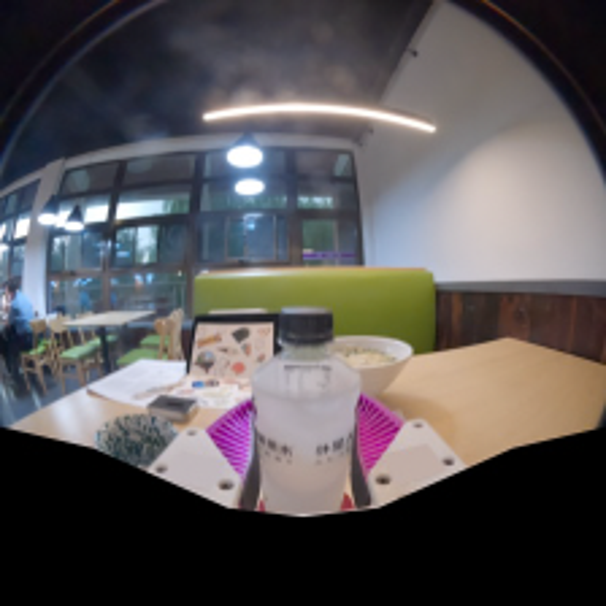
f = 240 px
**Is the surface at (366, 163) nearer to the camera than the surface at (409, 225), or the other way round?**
The surface at (409, 225)

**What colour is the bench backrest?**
The bench backrest is green.

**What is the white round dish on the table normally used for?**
holding food

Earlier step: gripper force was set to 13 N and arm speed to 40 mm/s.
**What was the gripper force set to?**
The gripper force was set to 13 N.

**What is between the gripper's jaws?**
a bottle with a black cap

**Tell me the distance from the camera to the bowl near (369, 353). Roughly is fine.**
0.4 m

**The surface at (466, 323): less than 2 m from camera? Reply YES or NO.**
YES

